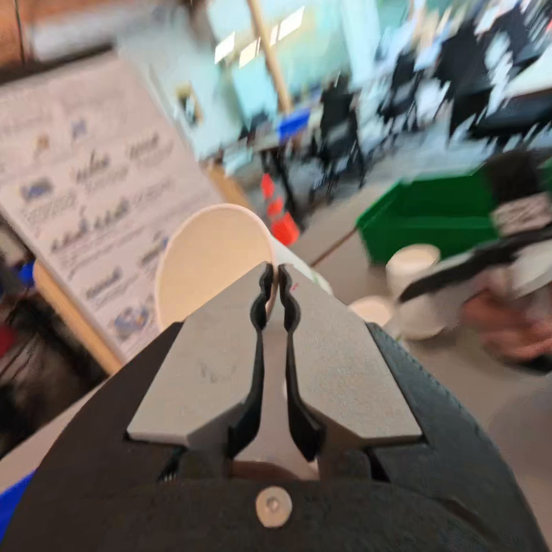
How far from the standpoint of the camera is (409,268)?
427 millimetres

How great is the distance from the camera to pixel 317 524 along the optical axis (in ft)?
0.15

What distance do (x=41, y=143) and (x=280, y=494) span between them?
579 millimetres

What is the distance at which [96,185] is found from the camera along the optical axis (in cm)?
47.5

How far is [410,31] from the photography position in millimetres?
5185

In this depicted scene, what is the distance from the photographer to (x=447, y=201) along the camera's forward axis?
0.68 metres

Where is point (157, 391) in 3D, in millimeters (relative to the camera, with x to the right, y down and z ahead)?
(-28, 28, 72)

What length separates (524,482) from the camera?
0.888ft

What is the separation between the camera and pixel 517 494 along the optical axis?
5.3cm

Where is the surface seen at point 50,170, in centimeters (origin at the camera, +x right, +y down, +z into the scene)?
(-32.7, -15.0, 45.5)

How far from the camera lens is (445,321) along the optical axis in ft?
0.93

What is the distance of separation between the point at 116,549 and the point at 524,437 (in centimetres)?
40.0

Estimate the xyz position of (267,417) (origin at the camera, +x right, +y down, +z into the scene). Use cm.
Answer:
(-1.2, 21.1, 43.6)

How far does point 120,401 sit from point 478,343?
18.40 inches

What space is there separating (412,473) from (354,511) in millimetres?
16

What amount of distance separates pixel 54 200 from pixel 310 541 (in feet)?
1.76

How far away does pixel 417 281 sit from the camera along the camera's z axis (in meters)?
0.26
